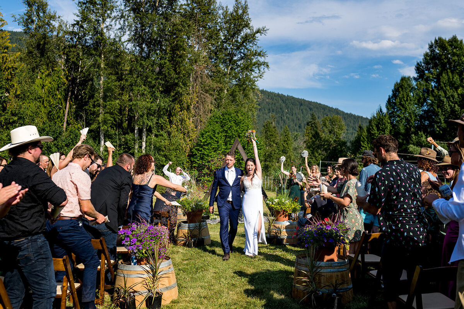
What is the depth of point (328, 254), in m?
4.371
